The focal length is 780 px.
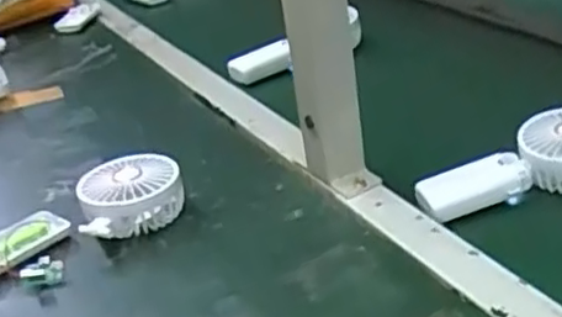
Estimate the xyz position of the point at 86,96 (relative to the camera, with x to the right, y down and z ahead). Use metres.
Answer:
(-0.233, -0.074, 0.956)

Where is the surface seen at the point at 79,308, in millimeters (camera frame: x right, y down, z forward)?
(-155, 116, 607)

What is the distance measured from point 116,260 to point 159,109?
10.50 inches

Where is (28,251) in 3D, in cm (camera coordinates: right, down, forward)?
(-20.9, 7.7, 66.0)

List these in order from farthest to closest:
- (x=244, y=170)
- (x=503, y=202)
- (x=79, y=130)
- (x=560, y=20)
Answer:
(x=560, y=20), (x=79, y=130), (x=244, y=170), (x=503, y=202)

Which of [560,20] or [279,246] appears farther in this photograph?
[560,20]

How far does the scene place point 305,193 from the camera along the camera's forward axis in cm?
70.1

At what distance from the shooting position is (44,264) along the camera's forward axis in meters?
0.633

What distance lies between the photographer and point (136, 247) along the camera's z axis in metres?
0.660

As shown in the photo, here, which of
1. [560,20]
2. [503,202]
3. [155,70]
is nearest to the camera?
[503,202]

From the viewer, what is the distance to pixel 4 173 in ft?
2.748

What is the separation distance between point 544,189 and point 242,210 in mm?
263

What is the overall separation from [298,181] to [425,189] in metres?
0.122

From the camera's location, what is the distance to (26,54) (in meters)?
1.105

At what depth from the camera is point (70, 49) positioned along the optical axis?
3.681ft

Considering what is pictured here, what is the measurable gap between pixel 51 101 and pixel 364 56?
0.404m

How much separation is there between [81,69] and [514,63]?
1.846 ft

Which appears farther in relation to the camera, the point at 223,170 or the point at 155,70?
the point at 155,70

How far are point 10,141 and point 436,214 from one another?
50.2 cm

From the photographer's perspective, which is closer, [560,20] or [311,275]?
[311,275]

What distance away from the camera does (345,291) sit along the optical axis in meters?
0.561

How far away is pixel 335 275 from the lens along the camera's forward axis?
1.890 feet

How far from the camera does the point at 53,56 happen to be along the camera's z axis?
111.2cm
